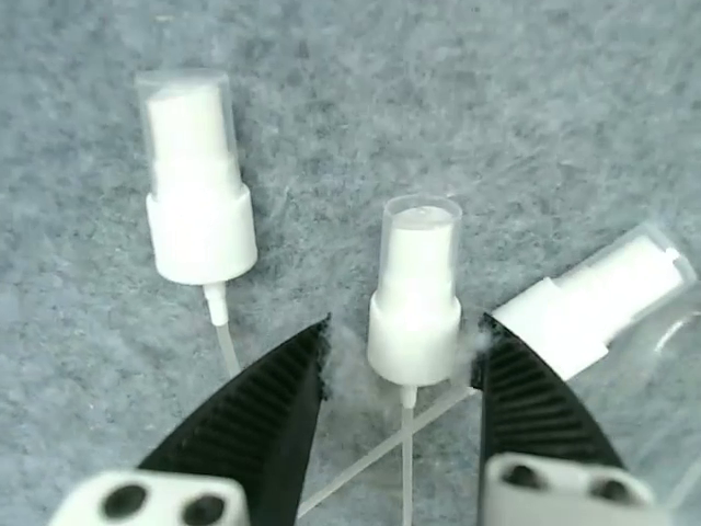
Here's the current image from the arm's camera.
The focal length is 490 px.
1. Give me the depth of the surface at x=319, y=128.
0.124 m
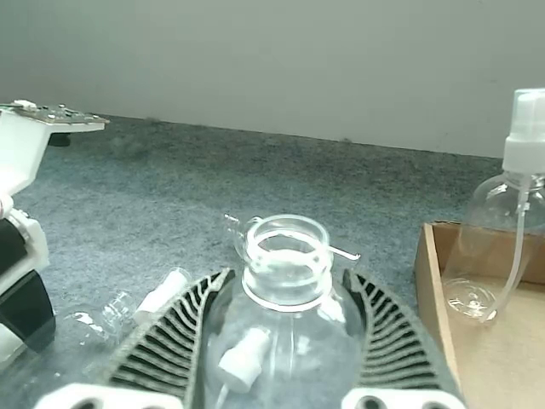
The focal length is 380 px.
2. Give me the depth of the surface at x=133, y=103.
0.498 m
